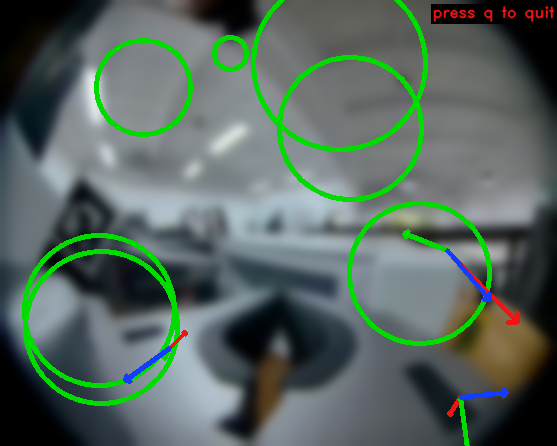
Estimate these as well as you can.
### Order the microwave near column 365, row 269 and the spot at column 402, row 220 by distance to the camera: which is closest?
the microwave near column 365, row 269

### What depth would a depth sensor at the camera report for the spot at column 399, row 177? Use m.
roughly 4.38 meters

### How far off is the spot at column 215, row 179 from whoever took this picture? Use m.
roughly 5.42 meters

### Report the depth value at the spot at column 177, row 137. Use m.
roughly 2.77 meters

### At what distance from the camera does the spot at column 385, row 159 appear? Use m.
roughly 3.77 meters

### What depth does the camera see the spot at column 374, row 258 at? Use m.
roughly 0.12 meters

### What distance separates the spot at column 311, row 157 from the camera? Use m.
roughly 4.53 meters

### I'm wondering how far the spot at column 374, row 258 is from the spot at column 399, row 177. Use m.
roughly 6.91 meters

